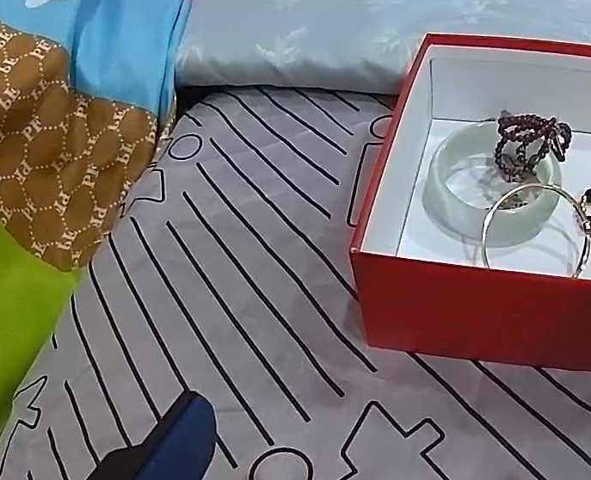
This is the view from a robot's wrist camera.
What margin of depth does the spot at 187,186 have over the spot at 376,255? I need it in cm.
Something like 15.3 cm.

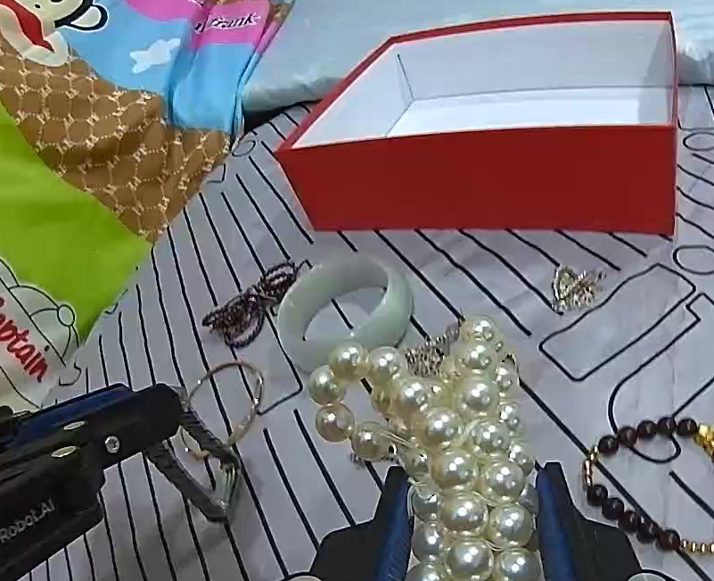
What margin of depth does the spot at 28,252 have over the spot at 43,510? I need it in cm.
Something like 31.6 cm.

